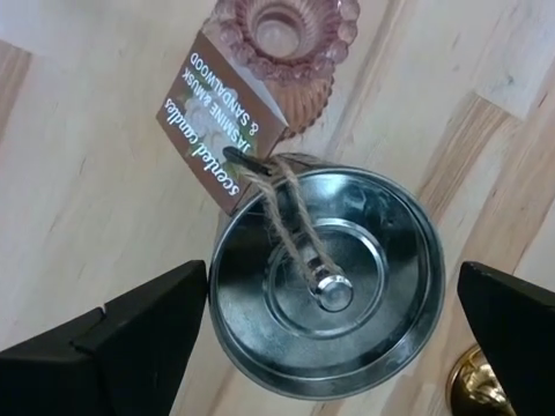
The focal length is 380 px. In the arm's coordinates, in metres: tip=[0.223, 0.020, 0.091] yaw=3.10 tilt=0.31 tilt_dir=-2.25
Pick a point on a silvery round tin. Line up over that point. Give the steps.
Silvery round tin: at (327, 283)
Where the gripper would land: (336, 276)
Offset right in the picture: about -0.005 m
Offset up in the picture: about 0.002 m
Picture right, in the arm's axes = (cos(yaw), sin(yaw)) = (cos(3.10), sin(3.10)) = (-0.999, 0.042)
Picture up, in the arm's axes = (-sin(yaw), cos(yaw)) = (-0.042, -0.999)
Move = offset right * picture right + offset up * picture up = -0.005 * (-0.999, 0.042) + 0.002 * (-0.042, -0.999) = (0.005, -0.002) m
New position = tip + move = (0.223, 0.020) + (0.005, -0.002) = (0.228, 0.018) m
Distance to move = sqrt(0.005^2 + (-0.002)^2) = 0.005 m
Already lined up (within 0.02 m)? 0.005 < 0.02, so yes
